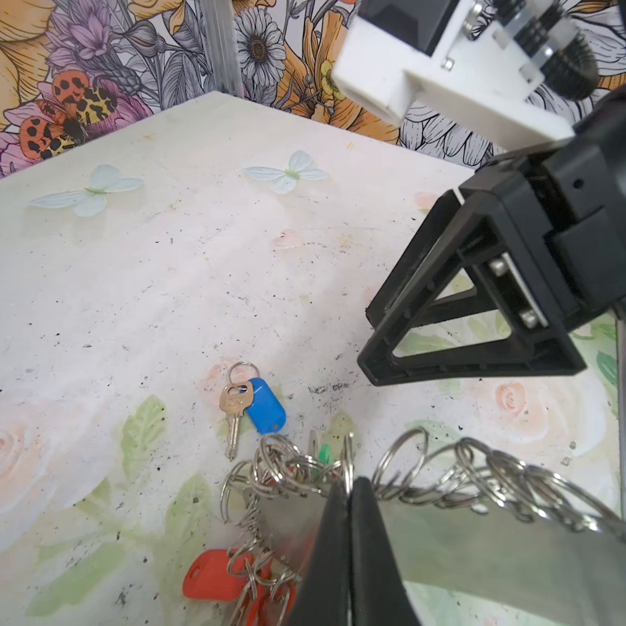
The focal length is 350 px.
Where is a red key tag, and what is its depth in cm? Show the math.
Location: (209, 583)
Edge pixels: (188, 571), (247, 580)
Apparent size = √((247 - 188)² + (580 - 571)²) = 60 px
Physical size ≈ 3.4 cm
Depth = focal length · physical size / apparent size = 350 · 3.4 / 60 = 19.8 cm
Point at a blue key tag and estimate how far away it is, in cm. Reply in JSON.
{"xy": [265, 411], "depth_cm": 25.5}
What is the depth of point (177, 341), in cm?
29.9
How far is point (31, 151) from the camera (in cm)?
49.1
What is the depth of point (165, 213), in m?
0.414
